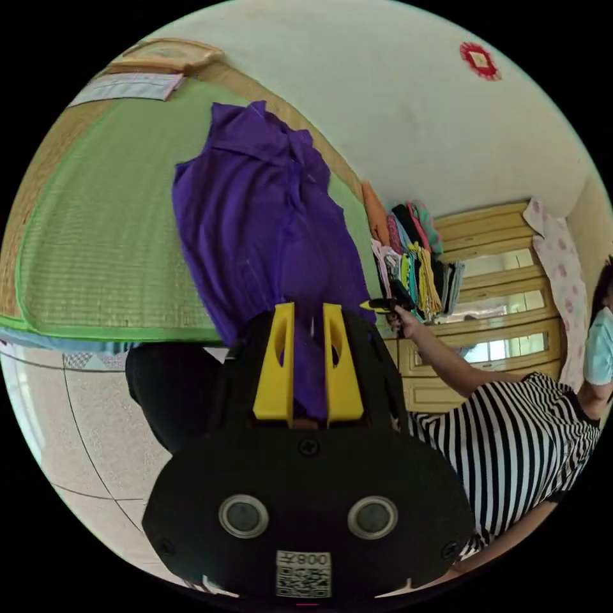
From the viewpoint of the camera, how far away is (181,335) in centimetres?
25.5

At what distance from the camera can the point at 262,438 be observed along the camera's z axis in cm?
4.9

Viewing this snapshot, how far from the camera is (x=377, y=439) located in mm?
48

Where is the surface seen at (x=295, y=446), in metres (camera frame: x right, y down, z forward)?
(-0.004, 0.042, 0.047)

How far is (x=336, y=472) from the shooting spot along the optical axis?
0.131ft

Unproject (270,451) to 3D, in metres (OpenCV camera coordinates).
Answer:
(-0.012, 0.043, 0.045)

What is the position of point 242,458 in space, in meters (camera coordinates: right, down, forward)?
(-0.021, 0.045, 0.043)

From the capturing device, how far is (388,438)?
0.048 m

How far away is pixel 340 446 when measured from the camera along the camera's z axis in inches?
1.85

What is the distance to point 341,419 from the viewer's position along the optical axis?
0.062 m

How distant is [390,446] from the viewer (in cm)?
4.5

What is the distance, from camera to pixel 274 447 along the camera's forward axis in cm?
4.6

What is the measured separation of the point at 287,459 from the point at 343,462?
17 millimetres
